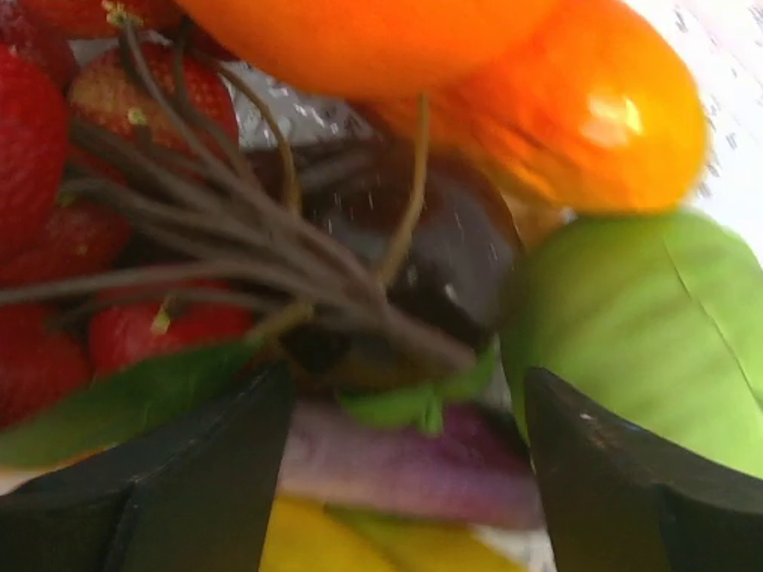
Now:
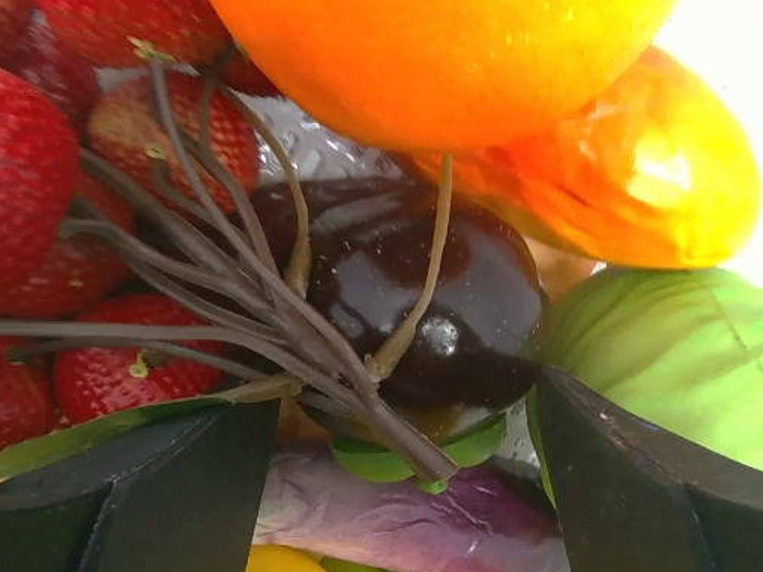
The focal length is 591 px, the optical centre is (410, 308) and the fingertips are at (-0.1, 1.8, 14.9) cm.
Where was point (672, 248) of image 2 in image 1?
[624, 192]
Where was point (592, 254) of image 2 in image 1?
[550, 198]
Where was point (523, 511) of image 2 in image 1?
[506, 451]
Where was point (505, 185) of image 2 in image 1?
[463, 129]
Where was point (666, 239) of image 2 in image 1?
[618, 183]
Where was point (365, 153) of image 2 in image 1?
[335, 117]
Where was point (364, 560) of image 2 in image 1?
[366, 501]
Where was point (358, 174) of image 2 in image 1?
[329, 139]
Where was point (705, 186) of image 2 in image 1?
[651, 130]
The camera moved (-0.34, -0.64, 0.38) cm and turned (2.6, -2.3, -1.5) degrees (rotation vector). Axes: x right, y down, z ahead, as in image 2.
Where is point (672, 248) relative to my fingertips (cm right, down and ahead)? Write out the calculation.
In image 1: (624, 192)
Lens distortion: small
Without the rotation = (624, 192) rotated by (-2.6, 2.3, 1.5) degrees = (652, 224)
Shift in y = 224 - 248 = -24 px
Pixels from centre = 224 - 308 = -84 px
Depth = (focal length * move down - pixels from centre * move ahead) / shift = (591 * (-0.64) - (-84) * 0.38) / (-24) = (-378.24 - (-31.92)) / (-24) = -346.32 / (-24) = 14.4 cm
Right of the camera = (x - centre x) * depth / focal length = (672 - 410) * 14.4 / 591 = 6.4 cm
Down from the camera = (y - centre y) * depth / focal length = (248 - 308) * 14.4 / 591 = -1.5 cm
Offset = (right, down, depth) - fingertips = (6.4, -1.5, 14.4) - (-0.1, 1.8, 14.9) = (6.5, -3.3, -0.5) cm
Between the fingers? no
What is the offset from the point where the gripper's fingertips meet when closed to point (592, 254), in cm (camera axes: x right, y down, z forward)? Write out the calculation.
In image 1: (550, 198)
Lens distortion: small
Without the rotation = (550, 198) rotated by (-2.6, 2.3, 1.5) degrees = (577, 229)
Shift in y = 229 - 254 = -25 px
Pixels from centre = 229 - 308 = -79 px
Depth = (focal length * move down - pixels from centre * move ahead) / shift = (591 * (-0.64) - (-79) * 0.38) / (-25) = (-378.24 - (-30.02)) / (-25) = -348.22 / (-25) = 13.9 cm
Right of the camera = (x - centre x) * depth / focal length = (592 - 410) * 13.9 / 591 = 4.3 cm
Down from the camera = (y - centre y) * depth / focal length = (254 - 308) * 13.9 / 591 = -1.3 cm
Offset = (right, down, depth) - fingertips = (4.3, -1.3, 13.9) - (-0.1, 1.8, 14.9) = (4.4, -3.1, -1.0) cm
Between the fingers? no
